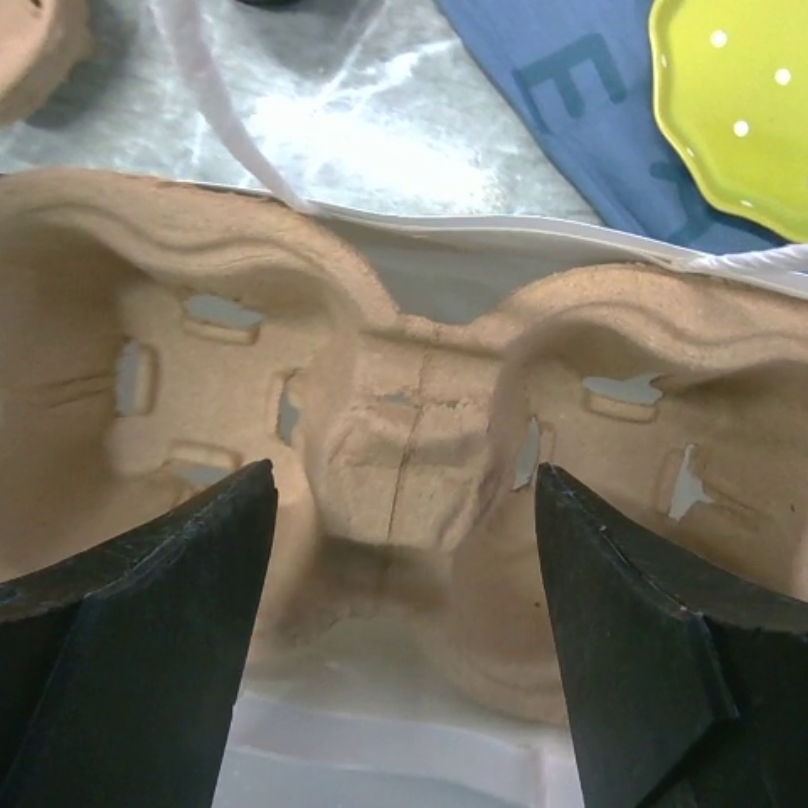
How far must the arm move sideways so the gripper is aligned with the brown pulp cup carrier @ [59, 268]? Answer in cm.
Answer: Close to 7.5 cm to the left.
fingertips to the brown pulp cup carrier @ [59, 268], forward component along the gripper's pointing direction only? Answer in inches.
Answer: Roughly 1.2 in.
